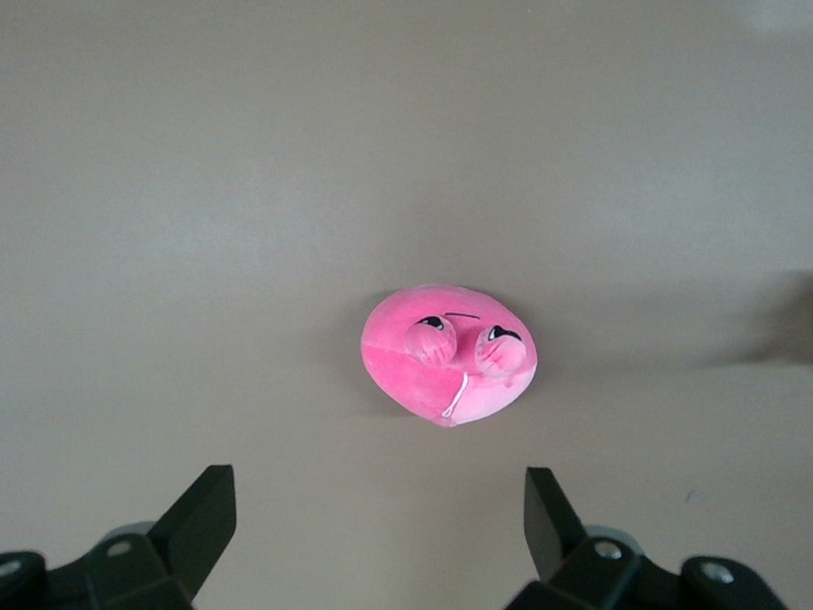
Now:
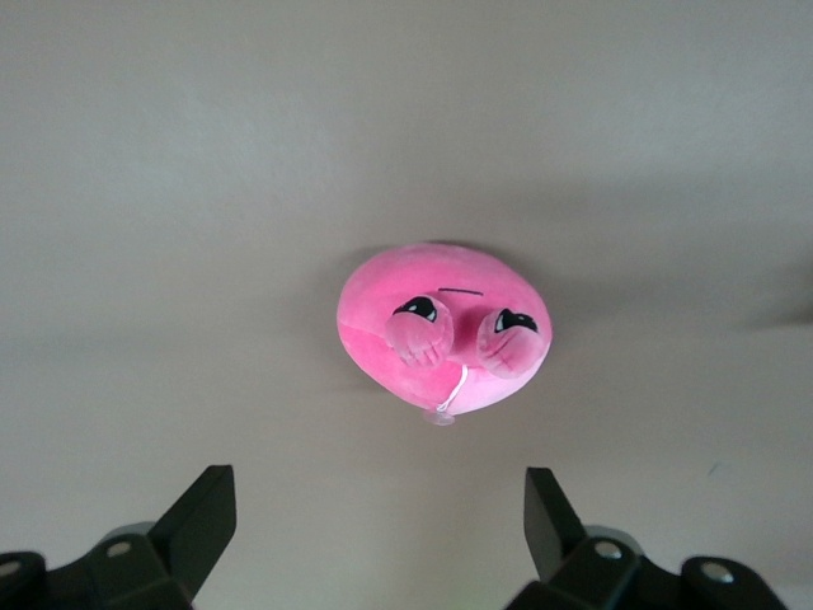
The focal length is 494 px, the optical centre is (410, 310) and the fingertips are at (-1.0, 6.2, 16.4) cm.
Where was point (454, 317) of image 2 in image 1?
[456, 332]
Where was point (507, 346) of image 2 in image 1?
[498, 349]
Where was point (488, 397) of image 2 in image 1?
[484, 404]
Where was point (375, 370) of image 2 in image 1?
[391, 383]
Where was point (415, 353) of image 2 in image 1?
[427, 352]
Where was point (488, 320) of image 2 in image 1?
[483, 333]
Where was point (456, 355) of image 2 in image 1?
[458, 363]
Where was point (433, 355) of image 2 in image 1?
[441, 354]
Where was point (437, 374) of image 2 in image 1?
[443, 382]
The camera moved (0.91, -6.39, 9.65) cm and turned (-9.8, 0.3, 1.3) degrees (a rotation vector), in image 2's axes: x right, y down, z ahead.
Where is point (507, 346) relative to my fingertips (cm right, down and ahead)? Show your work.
In image 1: (498, 349)
Lens distortion: small
Corrected for the turn = (498, 349) rotated by (9.8, -0.3, -1.3) degrees = (495, 262)
Shift in y = 262 − 346 = -84 px
Pixels from centre = 262 − 310 = -48 px
Depth = (focal length × move down − pixels from centre × move ahead) ÷ shift = (494 × (-6.39) − (-48) × 9.65) ÷ (-84) = (-3156.66 − (-463.2)) ÷ (-84) = -2693.46 ÷ (-84) = 32.1 cm
Right of the camera = (x − centre x) × depth ÷ focal length = (507 − 410) × 32.1 ÷ 494 = 6.3 cm
Down from the camera = (y − centre y) × depth ÷ focal length = (346 − 310) × 32.1 ÷ 494 = 2.3 cm
From the fingertips = (right, down, depth) − fingertips = (6.3, 2.3, 32.1) − (-1.0, 6.2, 16.4) = (7.3, -3.9, 15.7) cm
Would the fingertips close on that exact spot? no
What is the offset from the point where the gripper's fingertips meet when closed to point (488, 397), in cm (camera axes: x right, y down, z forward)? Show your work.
In image 1: (484, 404)
Lens distortion: small
Corrected for the turn = (484, 404) rotated by (9.8, -0.3, -1.3) degrees = (481, 317)
Shift in y = 317 − 397 = -80 px
Pixels from centre = 317 − 310 = 7 px
Depth = (focal length × move down − pixels from centre × move ahead) ÷ shift = (494 × (-6.39) − 7 × 9.65) ÷ (-80) = (-3156.66 − 67.55) ÷ (-80) = -3224.21 ÷ (-80) = 40.3 cm
Right of the camera = (x − centre x) × depth ÷ focal length = (488 − 410) × 40.3 ÷ 494 = 6.4 cm
Down from the camera = (y − centre y) × depth ÷ focal length = (397 − 310) × 40.3 ÷ 494 = 7.1 cm
From the fingertips = (right, down, depth) − fingertips = (6.4, 7.1, 40.3) − (-1.0, 6.2, 16.4) = (7.4, 0.9, 23.9) cm
Would the fingertips close on that exact spot? no
